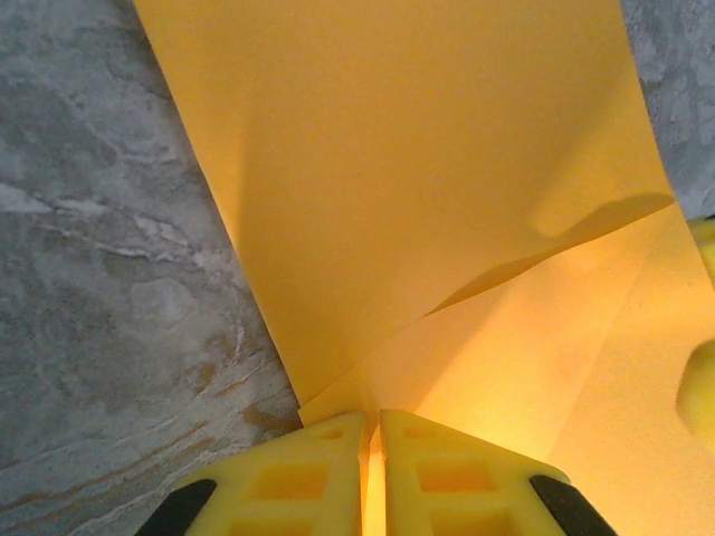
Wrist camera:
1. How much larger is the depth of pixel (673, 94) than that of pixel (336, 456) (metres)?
Approximately 0.054 m
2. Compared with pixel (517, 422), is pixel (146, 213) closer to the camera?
Yes
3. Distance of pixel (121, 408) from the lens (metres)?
Approximately 0.067 m
